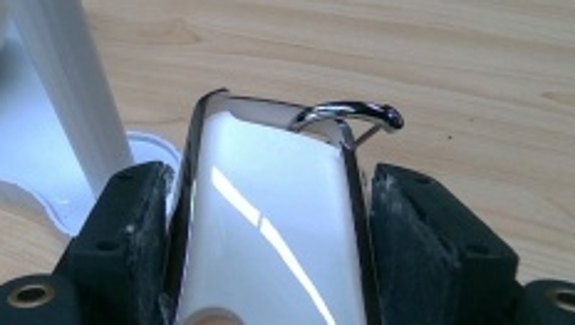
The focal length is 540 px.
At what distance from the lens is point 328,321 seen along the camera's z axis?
0.08m

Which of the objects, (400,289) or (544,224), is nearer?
(400,289)

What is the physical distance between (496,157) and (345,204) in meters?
0.16

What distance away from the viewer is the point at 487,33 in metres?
0.29

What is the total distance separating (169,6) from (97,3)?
0.05 metres

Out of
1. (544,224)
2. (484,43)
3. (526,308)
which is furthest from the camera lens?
(484,43)

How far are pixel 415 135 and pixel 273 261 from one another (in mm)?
171

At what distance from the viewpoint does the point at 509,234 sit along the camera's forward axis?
209mm

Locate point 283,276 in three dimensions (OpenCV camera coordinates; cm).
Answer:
(-0.1, 1.8, 8.5)

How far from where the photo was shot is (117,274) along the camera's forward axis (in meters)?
0.07

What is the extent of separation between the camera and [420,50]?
0.29 meters

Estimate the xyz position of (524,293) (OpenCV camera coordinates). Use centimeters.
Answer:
(3.0, 1.7, 7.1)

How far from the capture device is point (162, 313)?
3.20 inches

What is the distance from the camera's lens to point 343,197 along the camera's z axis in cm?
9.7

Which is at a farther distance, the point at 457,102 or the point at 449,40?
the point at 449,40

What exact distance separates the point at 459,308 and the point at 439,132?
179mm

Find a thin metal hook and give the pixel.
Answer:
(350, 115)

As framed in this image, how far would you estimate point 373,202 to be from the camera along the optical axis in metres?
0.10
